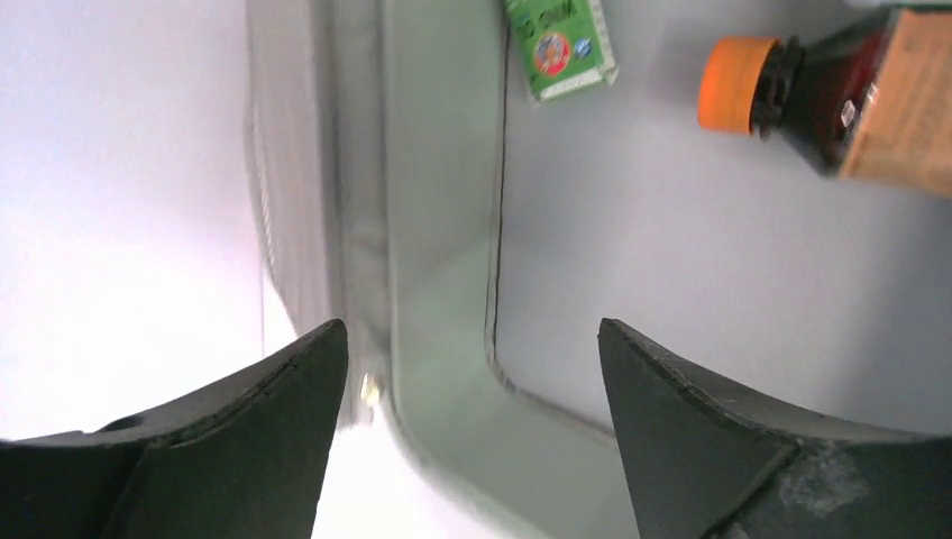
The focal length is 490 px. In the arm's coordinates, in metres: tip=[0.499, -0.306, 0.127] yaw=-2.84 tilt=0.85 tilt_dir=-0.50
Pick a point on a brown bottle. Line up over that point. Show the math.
Brown bottle: at (851, 92)
Going straight down, the gripper lands at: (604, 259)
Offset right in the picture ~ 0.081 m
Offset up in the picture ~ 0.068 m
Picture right, in the arm's axes = (cos(yaw), sin(yaw)) = (cos(-2.84), sin(-2.84)) = (-0.955, -0.297)
Picture up, in the arm's axes = (-sin(yaw), cos(yaw)) = (0.297, -0.955)
Move = offset right * picture right + offset up * picture up = 0.081 * (-0.955, -0.297) + 0.068 * (0.297, -0.955) = (-0.057, -0.089) m
New position = tip + move = (0.499, -0.306) + (-0.057, -0.089) = (0.442, -0.395) m
Distance to move = sqrt((-0.057)**2 + (-0.089)**2) = 0.106 m
Lined up before moving (within 0.02 m)? 0.106 >= 0.02, so no
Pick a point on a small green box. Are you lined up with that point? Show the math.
Small green box: at (560, 33)
Going straight down, the gripper lands at: (604, 259)
Offset right in the picture ~ -0.012 m
Offset up in the picture ~ 0.092 m
Picture right, in the arm's axes = (cos(yaw), sin(yaw)) = (cos(-2.84), sin(-2.84)) = (-0.955, -0.297)
Picture up, in the arm's axes = (-sin(yaw), cos(yaw)) = (0.297, -0.955)
Move = offset right * picture right + offset up * picture up = -0.012 * (-0.955, -0.297) + 0.092 * (0.297, -0.955) = (0.039, -0.084) m
New position = tip + move = (0.499, -0.306) + (0.039, -0.084) = (0.538, -0.390) m
Distance to move = sqrt(0.039**2 + (-0.084)**2) = 0.093 m
Lined up (within 0.02 m)? 0.093 >= 0.02, so no
